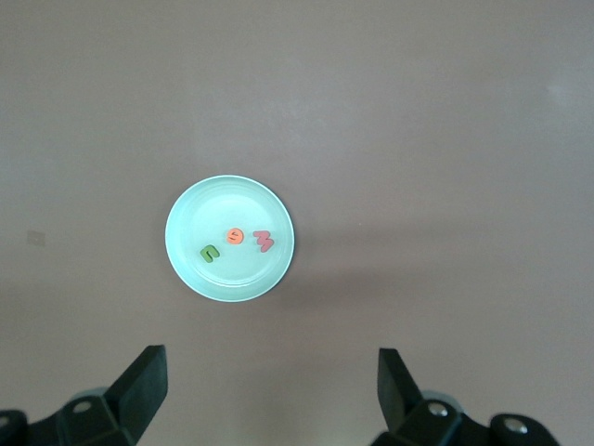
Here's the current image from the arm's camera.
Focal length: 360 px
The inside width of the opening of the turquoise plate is 7.4 in.
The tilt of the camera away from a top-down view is 8 deg.
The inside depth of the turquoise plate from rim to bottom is 0.8 in.
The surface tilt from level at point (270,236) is 6 deg.
